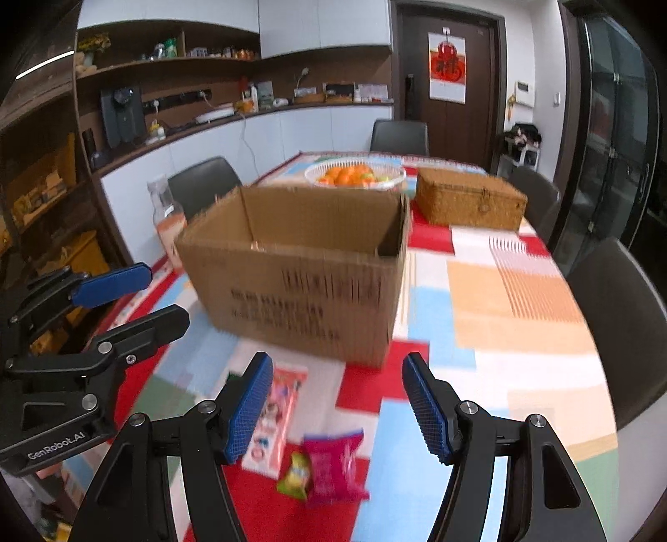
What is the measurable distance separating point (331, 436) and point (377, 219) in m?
0.251

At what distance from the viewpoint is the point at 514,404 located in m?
0.221

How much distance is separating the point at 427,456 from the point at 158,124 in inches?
70.23

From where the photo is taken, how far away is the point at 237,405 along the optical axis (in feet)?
0.255

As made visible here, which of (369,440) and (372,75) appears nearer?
(369,440)

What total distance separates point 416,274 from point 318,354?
0.211 m

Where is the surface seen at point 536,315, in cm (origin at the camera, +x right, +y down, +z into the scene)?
(31.3, 4.4, 31.4)

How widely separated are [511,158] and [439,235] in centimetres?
188.5

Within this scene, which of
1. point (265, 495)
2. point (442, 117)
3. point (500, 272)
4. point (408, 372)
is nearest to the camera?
point (408, 372)

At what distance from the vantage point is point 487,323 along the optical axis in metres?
0.315

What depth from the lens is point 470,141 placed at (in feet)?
6.133

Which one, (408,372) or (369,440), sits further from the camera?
(369,440)

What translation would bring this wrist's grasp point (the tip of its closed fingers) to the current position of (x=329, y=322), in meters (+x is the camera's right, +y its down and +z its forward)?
(-0.008, -0.005, 0.107)

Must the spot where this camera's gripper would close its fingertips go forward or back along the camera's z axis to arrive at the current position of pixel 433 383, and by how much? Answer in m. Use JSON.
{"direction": "back", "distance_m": 0.039}

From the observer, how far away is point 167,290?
1.325ft

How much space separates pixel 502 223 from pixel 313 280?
0.514 m

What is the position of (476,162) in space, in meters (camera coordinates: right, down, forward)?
(1.329, -1.194, 1.987)

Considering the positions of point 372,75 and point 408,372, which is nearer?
point 408,372

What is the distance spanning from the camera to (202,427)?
2.51 inches

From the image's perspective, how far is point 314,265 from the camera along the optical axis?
0.636 feet

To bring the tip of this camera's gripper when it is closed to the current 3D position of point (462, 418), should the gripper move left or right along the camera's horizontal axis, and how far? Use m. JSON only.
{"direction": "right", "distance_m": 0.041}

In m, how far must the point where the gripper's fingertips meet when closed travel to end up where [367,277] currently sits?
0.076

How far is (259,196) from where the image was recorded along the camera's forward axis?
33.0 centimetres

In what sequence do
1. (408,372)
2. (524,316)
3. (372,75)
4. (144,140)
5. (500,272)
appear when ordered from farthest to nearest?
(372,75)
(144,140)
(500,272)
(524,316)
(408,372)

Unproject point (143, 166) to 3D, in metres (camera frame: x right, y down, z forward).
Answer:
(-0.812, -0.509, 0.761)

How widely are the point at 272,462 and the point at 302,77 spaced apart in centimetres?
248.9

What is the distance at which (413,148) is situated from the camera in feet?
4.711
